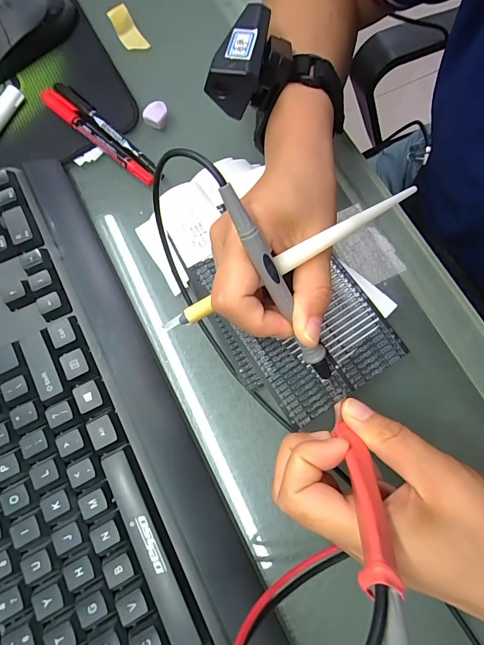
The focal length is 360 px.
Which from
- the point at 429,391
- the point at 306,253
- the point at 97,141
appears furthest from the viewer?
the point at 97,141

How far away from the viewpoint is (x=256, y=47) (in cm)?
22.5

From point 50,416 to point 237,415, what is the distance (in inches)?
4.76

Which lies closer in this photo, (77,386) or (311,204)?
(311,204)

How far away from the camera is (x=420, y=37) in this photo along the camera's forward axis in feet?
1.631

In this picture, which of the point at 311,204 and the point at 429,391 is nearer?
the point at 311,204

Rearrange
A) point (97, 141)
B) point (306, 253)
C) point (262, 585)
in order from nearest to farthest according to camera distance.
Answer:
point (306, 253) → point (262, 585) → point (97, 141)

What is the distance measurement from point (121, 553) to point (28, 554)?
52mm

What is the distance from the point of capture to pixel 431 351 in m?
0.254

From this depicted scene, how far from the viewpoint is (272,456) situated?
0.796 feet

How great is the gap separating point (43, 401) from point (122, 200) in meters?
0.172

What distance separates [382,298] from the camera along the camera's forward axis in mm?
244

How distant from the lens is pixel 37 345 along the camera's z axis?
24.3cm

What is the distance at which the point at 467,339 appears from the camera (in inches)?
10.02

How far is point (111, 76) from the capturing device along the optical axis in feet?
1.112

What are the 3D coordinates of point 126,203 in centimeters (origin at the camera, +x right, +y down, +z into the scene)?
(-9.7, -10.0, 30.3)

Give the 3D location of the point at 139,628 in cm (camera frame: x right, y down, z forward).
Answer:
(-5.6, 16.6, 19.7)

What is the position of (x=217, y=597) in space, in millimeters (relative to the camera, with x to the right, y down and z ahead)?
(-14, 155, 204)

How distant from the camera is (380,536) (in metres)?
0.130

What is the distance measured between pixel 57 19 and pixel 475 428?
0.507 meters

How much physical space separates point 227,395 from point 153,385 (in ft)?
0.173

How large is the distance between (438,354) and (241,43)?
0.242 metres

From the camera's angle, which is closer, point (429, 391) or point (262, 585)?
point (262, 585)
